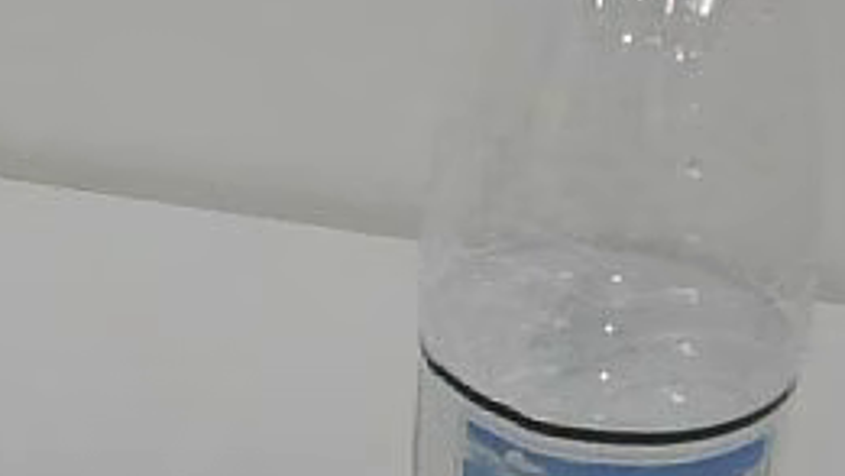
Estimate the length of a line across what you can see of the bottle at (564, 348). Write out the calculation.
Real span: about 5.5 cm
Opposite edges: (421, 338), (796, 366)
Apparent span = sqrt((796 - 421)^2 + (366 - 338)^2) = 376 px
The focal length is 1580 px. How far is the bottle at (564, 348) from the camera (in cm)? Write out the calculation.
Depth = focal length * real span / apparent span = 1580 * 5.5 / 376 = 23.1 cm
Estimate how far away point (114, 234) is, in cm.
53.4
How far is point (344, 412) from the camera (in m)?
0.439
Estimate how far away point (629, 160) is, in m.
0.221
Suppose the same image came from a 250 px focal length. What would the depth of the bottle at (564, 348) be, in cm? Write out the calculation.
Depth = focal length * real span / apparent span = 250 * 5.5 / 376 = 3.7 cm
